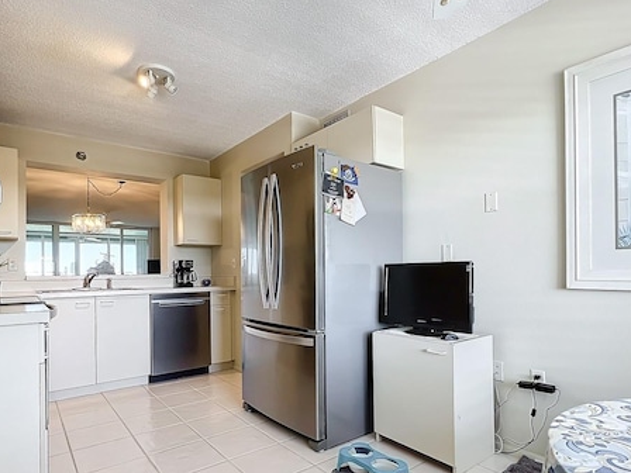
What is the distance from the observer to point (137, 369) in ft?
11.2

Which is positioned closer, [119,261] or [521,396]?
[521,396]

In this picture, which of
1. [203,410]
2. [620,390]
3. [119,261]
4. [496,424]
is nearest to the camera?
[620,390]

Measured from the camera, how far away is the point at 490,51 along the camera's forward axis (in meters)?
2.50

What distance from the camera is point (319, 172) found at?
2.35 metres

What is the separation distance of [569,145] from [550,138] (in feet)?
0.41

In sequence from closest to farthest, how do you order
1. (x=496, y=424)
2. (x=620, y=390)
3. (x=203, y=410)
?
(x=620, y=390) < (x=496, y=424) < (x=203, y=410)

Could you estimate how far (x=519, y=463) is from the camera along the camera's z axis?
6.84ft

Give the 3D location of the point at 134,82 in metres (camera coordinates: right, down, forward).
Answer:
(-1.35, -1.13, 2.77)

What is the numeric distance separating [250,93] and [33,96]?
172 cm

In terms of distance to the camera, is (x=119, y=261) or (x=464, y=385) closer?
(x=464, y=385)

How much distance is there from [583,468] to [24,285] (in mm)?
4165

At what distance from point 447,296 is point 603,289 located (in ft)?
2.31

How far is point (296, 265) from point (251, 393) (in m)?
1.13

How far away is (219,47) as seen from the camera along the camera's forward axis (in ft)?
8.07

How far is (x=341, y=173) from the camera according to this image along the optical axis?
246 cm

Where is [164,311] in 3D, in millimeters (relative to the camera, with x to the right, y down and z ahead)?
(-1546, 774, 3627)

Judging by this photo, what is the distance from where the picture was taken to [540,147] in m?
2.26

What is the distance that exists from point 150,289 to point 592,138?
354cm

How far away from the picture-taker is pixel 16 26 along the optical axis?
210 centimetres

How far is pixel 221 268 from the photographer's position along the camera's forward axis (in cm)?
439

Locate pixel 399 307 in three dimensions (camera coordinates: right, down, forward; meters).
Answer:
(0.53, 0.47, 2.46)

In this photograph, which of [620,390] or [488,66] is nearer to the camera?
[620,390]
